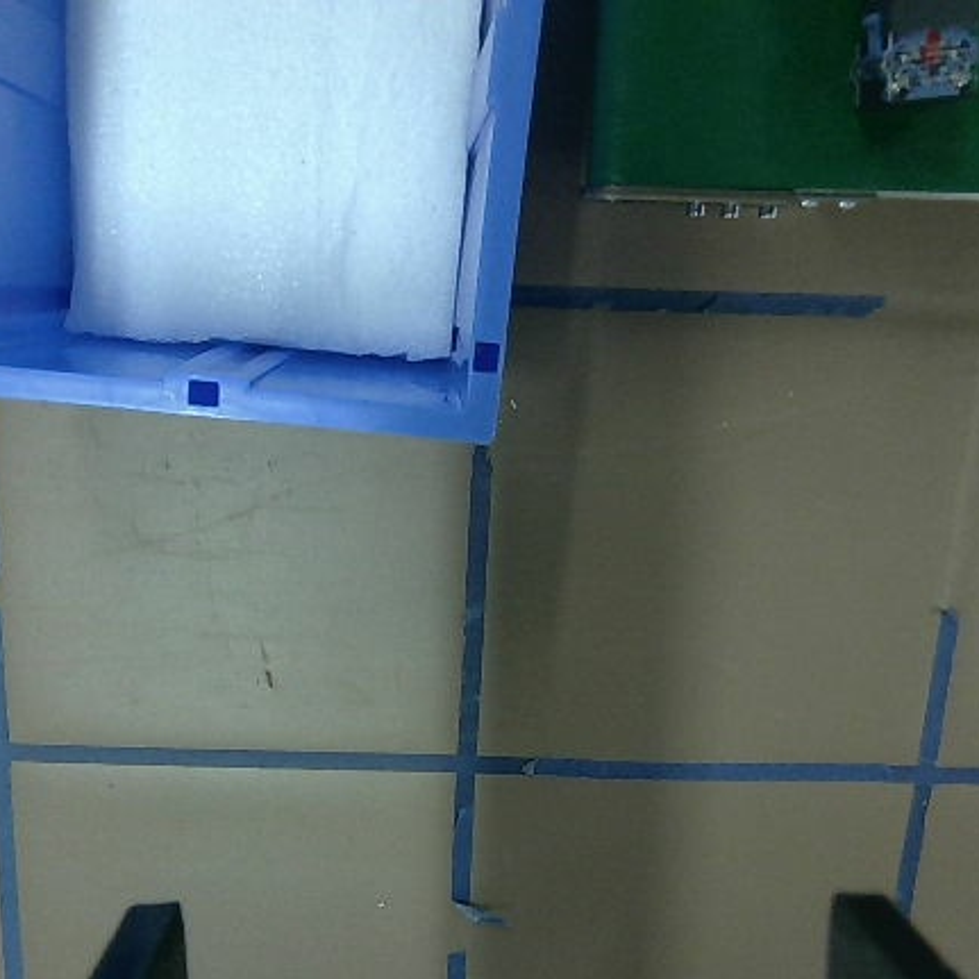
Looking at this frame, should the TCP go left to align with the foam? Return a boolean.
True
How far ahead along the tool axis is the foam from the TCP?
~0.301 meters
